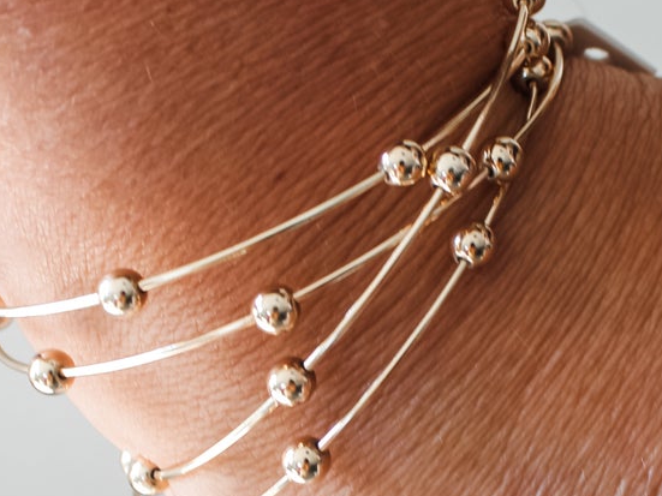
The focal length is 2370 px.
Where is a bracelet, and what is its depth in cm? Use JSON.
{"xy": [275, 308], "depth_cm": 21.7}
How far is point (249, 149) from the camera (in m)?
0.218
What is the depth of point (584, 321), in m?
0.224
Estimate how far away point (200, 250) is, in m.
0.220
